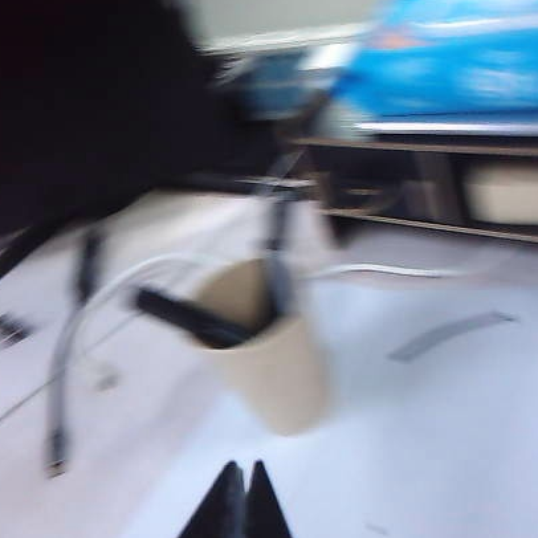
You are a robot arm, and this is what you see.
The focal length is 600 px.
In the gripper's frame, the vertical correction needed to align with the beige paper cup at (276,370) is 6.0 in down.
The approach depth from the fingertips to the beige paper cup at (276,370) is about 7.0 in.
